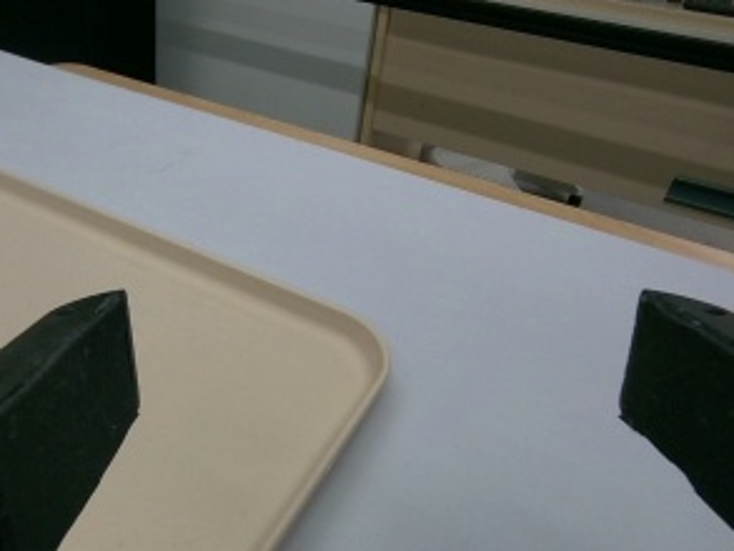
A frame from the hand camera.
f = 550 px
Input: How far from the camera would you say the surface at (502, 544) is?
Output: roughly 174 millimetres
Input: What depth does the camera see the surface at (472, 251) at?
Output: roughly 347 millimetres
Input: Tell me how far it is between the surface at (414, 424) and the surface at (429, 341).
Output: roughly 56 millimetres
Input: What depth would a depth sensor at the camera report for the surface at (429, 341)?
Output: roughly 260 millimetres
